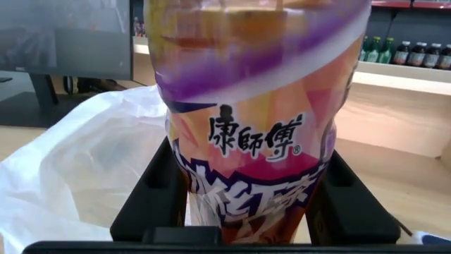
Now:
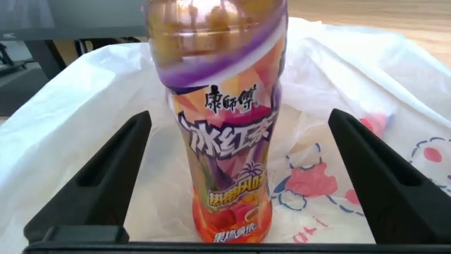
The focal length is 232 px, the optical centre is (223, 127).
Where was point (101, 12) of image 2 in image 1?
[94, 62]
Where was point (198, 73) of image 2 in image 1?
moved
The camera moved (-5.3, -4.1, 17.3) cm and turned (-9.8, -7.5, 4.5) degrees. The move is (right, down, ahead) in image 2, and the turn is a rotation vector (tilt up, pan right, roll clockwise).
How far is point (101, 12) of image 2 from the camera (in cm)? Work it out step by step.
Match in image 1: (94, 62)
Lens distortion: small
Corrected for the turn = (94, 62) rotated by (9.8, 7.5, -4.5) degrees = (119, 32)
Parallax in y = 32 - 12 = 20 px
Pixels from centre = 32 - 127 = -95 px
Depth = (focal length · move down - pixels from centre · move ahead) / parallax = (232 · (-4.1) - (-95) · 17.3) / 20 = (-951.2 - (-1643.5)) / 20 = 692.3 / 20 = 34.6 cm
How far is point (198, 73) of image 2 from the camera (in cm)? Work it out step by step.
Match in image 1: it moved, so can't triangulate
Depth ≈ 9.0 cm
